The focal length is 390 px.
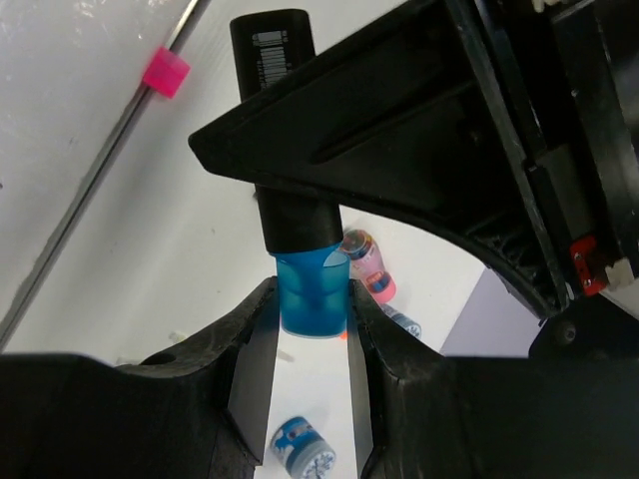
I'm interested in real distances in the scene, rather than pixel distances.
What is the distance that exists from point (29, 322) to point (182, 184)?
16.5 centimetres

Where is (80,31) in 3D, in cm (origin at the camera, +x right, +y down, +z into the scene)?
(-17.2, -14.3, 26.9)

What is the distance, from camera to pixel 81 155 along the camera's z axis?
0.294 m

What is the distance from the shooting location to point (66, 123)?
0.282m

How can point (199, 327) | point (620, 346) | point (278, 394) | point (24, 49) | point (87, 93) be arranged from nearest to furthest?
point (620, 346), point (24, 49), point (87, 93), point (199, 327), point (278, 394)

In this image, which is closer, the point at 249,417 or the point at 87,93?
the point at 249,417

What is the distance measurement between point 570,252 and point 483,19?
0.069m

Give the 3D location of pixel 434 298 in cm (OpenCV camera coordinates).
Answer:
(19.4, 11.3, 71.3)

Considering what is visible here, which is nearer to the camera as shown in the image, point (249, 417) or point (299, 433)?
point (249, 417)

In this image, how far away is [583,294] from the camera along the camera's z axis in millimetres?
118

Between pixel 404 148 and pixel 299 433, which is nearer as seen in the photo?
pixel 404 148

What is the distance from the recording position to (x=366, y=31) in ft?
0.309

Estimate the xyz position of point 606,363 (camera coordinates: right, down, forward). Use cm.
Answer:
(2.4, 1.1, 3.3)

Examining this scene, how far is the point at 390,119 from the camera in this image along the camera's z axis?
4.14 inches

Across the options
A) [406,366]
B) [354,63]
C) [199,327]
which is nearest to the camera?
[406,366]

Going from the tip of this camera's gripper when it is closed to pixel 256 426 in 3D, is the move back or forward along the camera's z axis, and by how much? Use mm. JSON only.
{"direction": "back", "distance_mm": 55}

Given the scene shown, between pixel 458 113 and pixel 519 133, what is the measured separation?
0.054 ft

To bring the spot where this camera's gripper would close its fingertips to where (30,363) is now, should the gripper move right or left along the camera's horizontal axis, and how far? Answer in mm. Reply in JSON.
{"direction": "left", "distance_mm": 20}

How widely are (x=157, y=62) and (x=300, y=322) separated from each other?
0.263m

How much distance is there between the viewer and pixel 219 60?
1.112 feet

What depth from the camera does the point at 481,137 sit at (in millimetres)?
106

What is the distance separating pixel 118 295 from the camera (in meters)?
0.350

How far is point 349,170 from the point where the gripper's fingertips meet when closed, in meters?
0.053

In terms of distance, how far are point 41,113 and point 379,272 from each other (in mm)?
387

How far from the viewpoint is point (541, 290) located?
0.118m

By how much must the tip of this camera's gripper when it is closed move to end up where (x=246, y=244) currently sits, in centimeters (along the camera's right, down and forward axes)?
(-8.2, -1.0, 26.9)

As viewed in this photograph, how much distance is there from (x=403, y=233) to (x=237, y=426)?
531 mm
